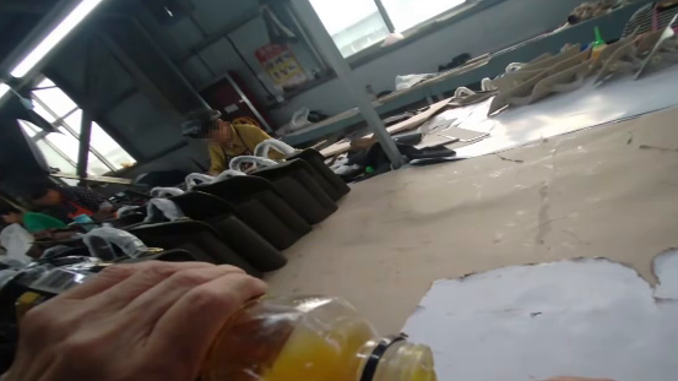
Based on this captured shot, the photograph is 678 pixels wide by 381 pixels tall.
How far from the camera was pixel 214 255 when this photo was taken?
2.190 ft

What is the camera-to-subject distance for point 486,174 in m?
0.735

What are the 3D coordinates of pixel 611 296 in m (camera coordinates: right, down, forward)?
(0.227, 0.114, 0.286)

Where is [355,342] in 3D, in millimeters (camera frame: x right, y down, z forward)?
(6, 78, 142)

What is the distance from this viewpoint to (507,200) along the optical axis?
0.591 m

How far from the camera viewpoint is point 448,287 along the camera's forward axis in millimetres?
411

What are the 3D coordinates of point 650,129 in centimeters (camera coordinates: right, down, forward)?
(49.6, -13.0, 61.3)

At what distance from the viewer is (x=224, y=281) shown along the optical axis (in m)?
0.165

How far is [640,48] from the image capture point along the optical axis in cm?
124.6

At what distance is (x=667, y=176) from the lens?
0.451 metres

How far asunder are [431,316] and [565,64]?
4.363 ft

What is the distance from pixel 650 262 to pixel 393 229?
413 millimetres

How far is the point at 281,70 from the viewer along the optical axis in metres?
5.951

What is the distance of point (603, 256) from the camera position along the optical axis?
35.1 centimetres
